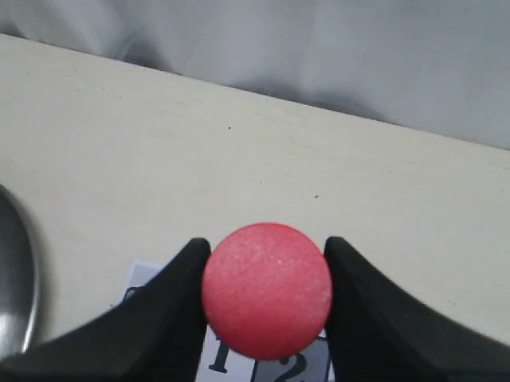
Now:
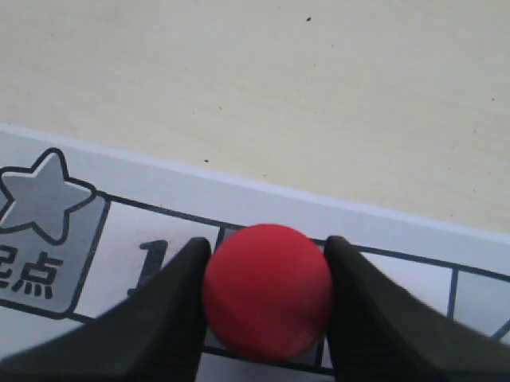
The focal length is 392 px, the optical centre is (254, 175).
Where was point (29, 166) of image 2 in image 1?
hidden
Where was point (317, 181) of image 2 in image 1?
hidden
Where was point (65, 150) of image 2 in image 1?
hidden
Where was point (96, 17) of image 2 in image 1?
[193, 194]
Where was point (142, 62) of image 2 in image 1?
[219, 222]
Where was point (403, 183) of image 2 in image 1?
hidden
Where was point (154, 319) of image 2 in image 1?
on the gripper
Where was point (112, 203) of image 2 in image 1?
hidden
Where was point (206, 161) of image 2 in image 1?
hidden
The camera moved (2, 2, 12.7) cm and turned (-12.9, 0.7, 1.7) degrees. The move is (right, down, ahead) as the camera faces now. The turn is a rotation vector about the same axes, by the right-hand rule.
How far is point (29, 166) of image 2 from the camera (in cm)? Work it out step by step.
Same point in image 1: hidden, so can't triangulate
Depth ~ 16.5 cm
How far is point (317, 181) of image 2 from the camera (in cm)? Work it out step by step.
Same point in image 1: hidden, so can't triangulate
Depth ~ 16.6 cm
